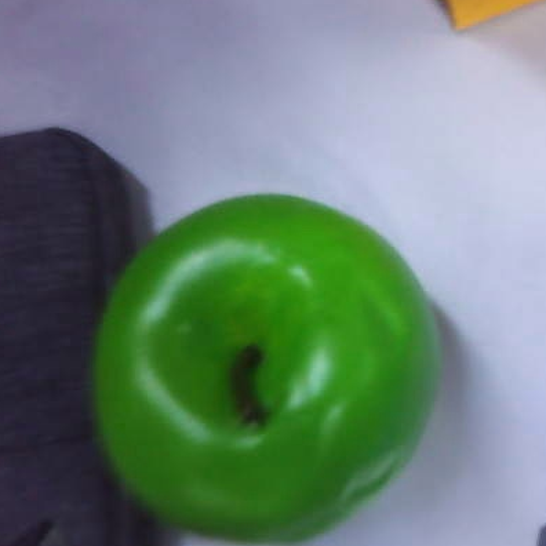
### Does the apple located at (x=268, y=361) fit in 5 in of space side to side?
Yep.

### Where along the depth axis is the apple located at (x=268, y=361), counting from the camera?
I'd say 12.4 cm.

